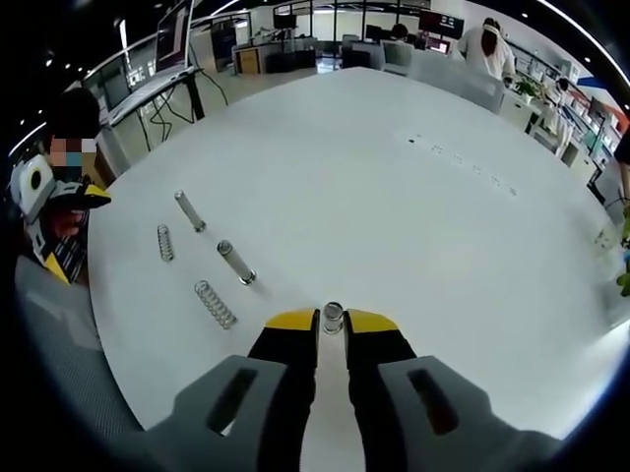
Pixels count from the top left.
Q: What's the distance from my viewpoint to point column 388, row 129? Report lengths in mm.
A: approximately 383 millimetres
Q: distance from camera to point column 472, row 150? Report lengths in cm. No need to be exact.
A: approximately 36 centimetres
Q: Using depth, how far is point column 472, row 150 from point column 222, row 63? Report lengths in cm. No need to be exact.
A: approximately 552 centimetres
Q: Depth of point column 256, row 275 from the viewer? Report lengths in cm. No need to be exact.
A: approximately 19 centimetres
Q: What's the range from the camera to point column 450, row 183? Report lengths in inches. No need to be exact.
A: approximately 11 inches
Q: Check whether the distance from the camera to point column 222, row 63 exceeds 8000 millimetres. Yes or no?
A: no
